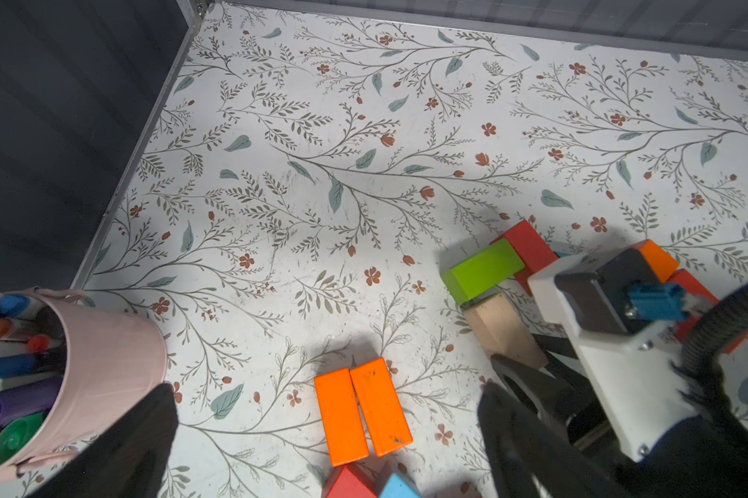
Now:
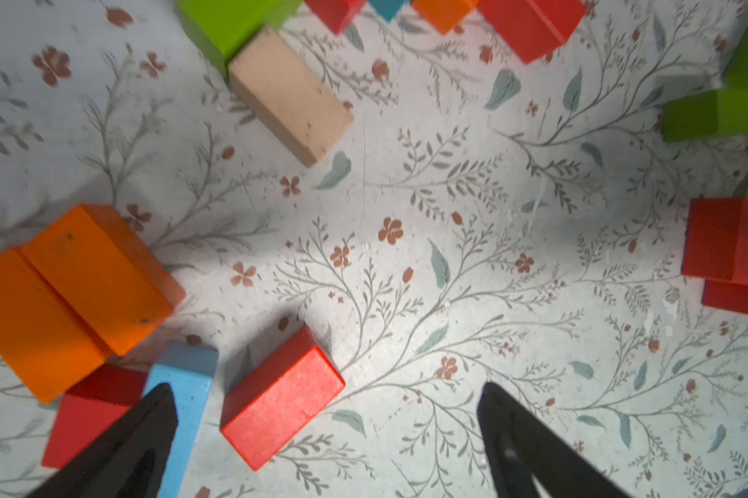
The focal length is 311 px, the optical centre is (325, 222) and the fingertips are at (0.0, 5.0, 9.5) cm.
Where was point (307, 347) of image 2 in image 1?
out of view
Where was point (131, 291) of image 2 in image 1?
[394, 418]
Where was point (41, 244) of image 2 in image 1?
[360, 372]
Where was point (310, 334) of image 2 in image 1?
out of view
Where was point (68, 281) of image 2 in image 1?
[366, 398]
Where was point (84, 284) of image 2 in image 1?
[373, 403]
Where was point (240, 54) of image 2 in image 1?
[483, 303]
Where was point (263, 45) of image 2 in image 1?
[494, 300]
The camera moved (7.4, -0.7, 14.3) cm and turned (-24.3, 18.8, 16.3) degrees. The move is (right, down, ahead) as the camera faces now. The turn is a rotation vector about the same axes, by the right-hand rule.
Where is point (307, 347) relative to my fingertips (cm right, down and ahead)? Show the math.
Same point in image 1: out of view, so can't triangulate
Estimated depth ≈ 16.0 cm
Right of the camera ≈ -0.9 cm
Down from the camera ≈ 6.0 cm
Offset = (right, down, depth) - fingertips = (-0.9, 6.0, 16.0) - (0.0, 5.0, 9.5) = (-0.9, 1.0, 6.5) cm
Between the fingers? no
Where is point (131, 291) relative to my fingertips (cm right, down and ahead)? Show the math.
Same point in image 1: (394, 418)
Lens distortion: small
With the camera's turn undone = (394, 418) rotated by (24.3, -18.8, -16.3) degrees = (315, 254)
Disparity in x = 315 - 131 = 184 px
Pixels from centre = 315 - 325 = -10 px
Depth = (focal length * move right - pixels from centre * move ahead) / disparity = (311 * 7.4 - (-10) * 14.3) / 184 = (2301.4 - (-143)) / 184 = 2444.4 / 184 = 13.3 cm
Right of the camera ≈ -8.3 cm
Down from the camera ≈ 2.8 cm
Offset = (right, down, depth) - fingertips = (-8.3, 2.8, 13.3) - (0.0, 5.0, 9.5) = (-8.3, -2.2, 3.8) cm
Between the fingers? no
